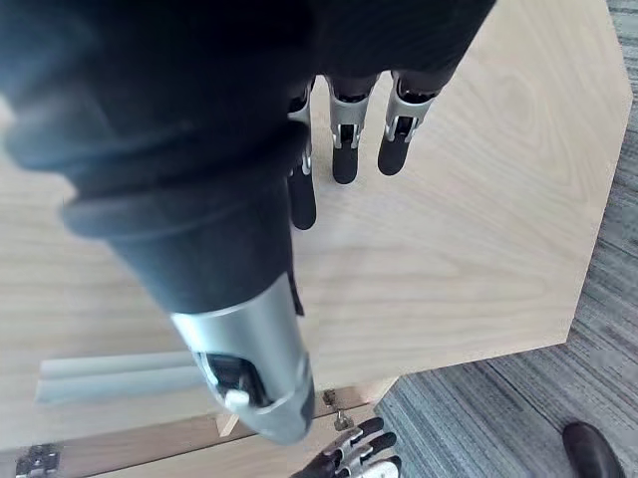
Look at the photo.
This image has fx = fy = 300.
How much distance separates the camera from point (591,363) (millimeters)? Approximately 545 mm.
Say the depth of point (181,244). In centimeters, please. The depth is 4.5 cm.
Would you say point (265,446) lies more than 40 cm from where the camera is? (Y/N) Y.
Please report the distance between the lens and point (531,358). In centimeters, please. Close to 62.1 cm.
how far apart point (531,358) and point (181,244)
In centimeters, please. Roughly 77.8 cm.
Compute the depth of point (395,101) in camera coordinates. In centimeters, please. It's roughly 12.3 cm from the lens.
